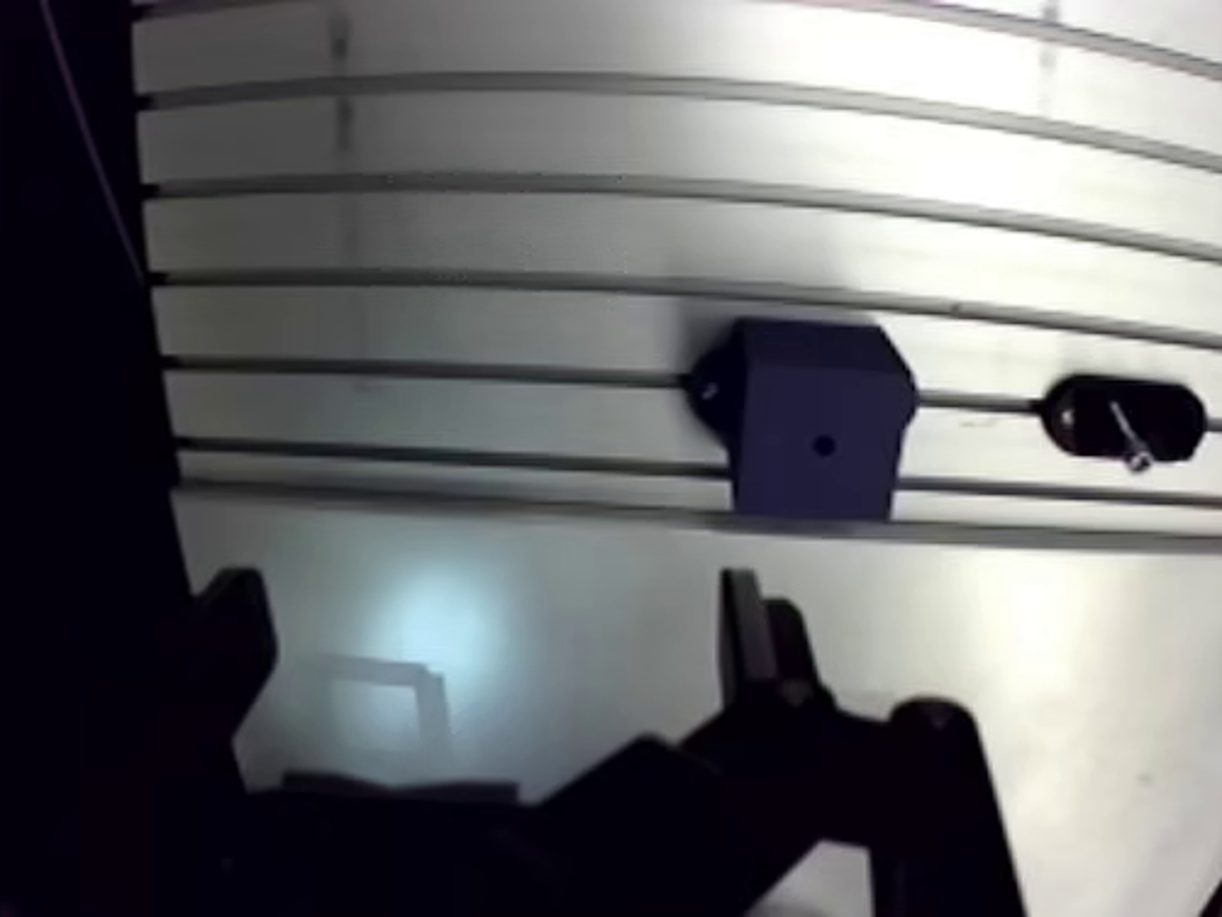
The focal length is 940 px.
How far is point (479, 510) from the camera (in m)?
0.507
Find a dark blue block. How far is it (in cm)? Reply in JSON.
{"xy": [798, 386], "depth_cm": 40.6}
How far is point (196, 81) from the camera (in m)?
0.408
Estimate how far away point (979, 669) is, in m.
0.547
